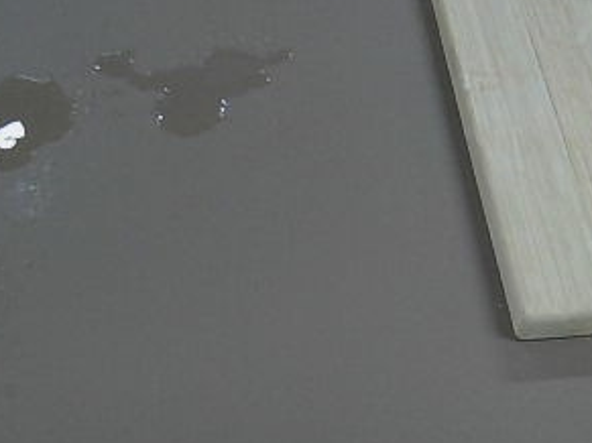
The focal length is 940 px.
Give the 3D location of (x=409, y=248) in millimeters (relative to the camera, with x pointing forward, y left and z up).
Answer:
(425, -52, -12)

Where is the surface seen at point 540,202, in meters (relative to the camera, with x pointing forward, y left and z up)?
(0.418, -0.109, 0.009)

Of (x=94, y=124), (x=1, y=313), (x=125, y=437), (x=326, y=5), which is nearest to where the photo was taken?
(x=125, y=437)

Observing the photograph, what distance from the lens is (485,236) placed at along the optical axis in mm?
428

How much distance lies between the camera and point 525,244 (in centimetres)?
40.3

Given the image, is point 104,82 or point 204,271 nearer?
point 204,271

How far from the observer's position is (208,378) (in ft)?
1.264

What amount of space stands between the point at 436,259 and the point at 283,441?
11.3cm

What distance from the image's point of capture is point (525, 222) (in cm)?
41.1

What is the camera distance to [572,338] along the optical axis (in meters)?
0.389

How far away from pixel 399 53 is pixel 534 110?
8.9cm

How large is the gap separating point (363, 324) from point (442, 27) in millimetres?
186

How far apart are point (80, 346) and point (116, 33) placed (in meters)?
0.207

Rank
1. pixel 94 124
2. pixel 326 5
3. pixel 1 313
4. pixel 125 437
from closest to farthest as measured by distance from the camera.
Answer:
1. pixel 125 437
2. pixel 1 313
3. pixel 94 124
4. pixel 326 5

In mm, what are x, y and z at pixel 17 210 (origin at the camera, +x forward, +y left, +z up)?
(452, 131, 5)

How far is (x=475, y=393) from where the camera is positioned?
37.4cm

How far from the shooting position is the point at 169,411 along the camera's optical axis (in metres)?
0.376

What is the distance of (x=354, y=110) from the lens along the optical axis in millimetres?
485

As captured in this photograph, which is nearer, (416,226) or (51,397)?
(51,397)

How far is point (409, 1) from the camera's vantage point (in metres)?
0.541

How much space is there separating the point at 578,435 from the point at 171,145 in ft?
0.789

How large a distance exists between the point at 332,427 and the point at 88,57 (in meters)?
0.262
